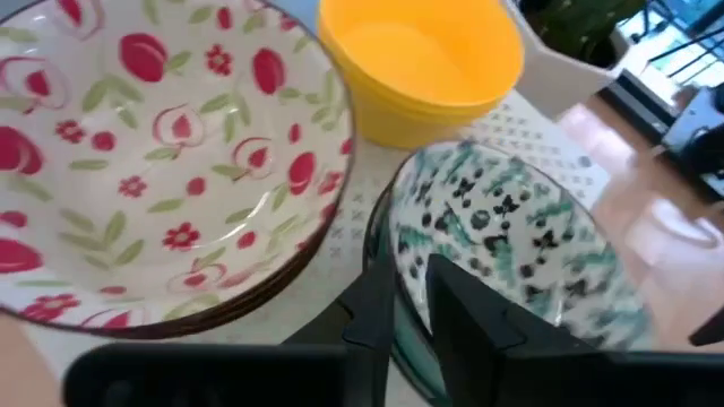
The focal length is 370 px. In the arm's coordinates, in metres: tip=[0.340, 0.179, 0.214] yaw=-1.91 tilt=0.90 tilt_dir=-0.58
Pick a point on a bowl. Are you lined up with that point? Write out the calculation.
Bowl: pixel (177, 128)
Spot straight below the gripper: (336, 326)
Error right in the picture ≈ -0.083 m
Error up in the picture ≈ 0.071 m
Picture right, in the arm's axes = (cos(yaw), sin(yaw)) = (cos(-1.91), sin(-1.91)) = (-0.333, -0.943)
Picture up, in the arm's axes = (-sin(yaw), cos(yaw)) = (0.943, -0.333)
Move = error right · picture right + error up · picture up = -0.083 · (-0.333, -0.943) + 0.071 · (0.943, -0.333) = (0.095, 0.055) m
Target = tip + move = (0.340, 0.179) + (0.095, 0.055) = (0.435, 0.234) m
Distance to move = √(0.095² + 0.055²) = 0.110 m
Lined up (within 0.02 m)? 0.110 ≥ 0.02, so no
